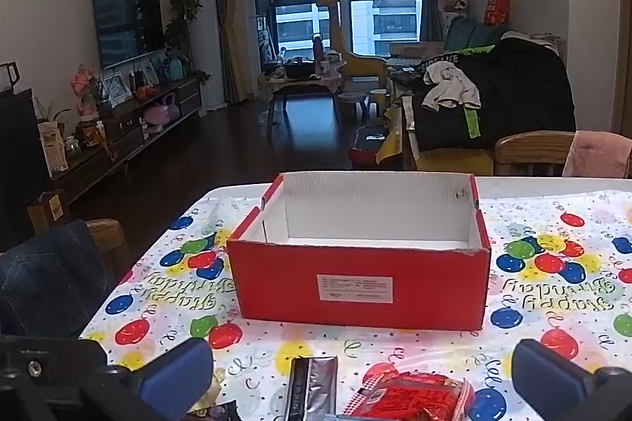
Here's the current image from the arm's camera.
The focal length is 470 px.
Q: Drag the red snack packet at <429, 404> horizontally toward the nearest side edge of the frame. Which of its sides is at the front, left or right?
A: right
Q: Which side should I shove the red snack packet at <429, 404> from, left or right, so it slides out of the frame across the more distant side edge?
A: right
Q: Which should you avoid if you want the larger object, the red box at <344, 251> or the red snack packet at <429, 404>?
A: the red snack packet
